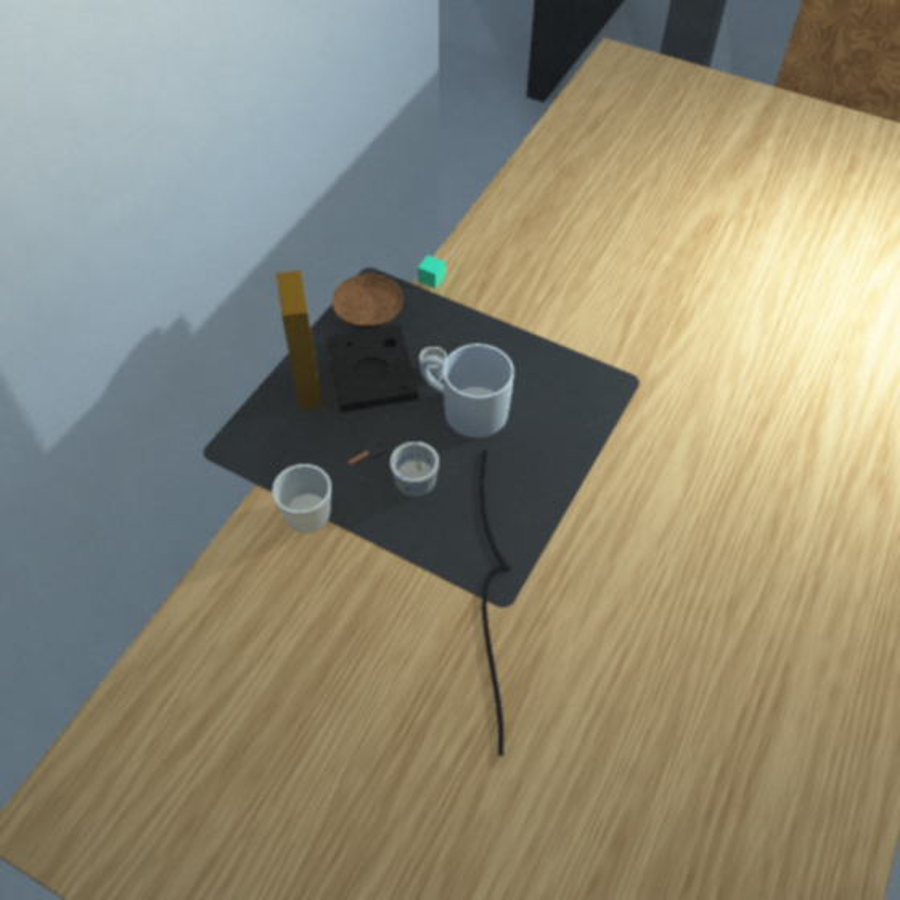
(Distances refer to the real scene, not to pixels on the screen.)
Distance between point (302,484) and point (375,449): 10.6 centimeters
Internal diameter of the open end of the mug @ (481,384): 8.0 centimeters
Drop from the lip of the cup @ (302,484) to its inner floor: 5.0 centimeters
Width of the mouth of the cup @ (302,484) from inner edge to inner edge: 6.0 centimeters
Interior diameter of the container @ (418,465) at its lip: 4.9 centimeters
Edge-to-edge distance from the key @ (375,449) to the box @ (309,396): 8.3 centimeters
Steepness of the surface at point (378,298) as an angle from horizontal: 1 deg
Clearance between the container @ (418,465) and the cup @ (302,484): 7.5 centimeters
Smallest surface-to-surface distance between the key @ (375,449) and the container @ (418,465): 3.0 centimeters
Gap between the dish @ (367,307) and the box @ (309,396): 7.6 centimeters
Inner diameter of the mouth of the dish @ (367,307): 9.5 centimeters
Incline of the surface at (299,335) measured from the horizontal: 90 deg
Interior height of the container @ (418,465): 2.9 centimeters
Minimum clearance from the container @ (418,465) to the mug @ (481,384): 5.7 centimeters
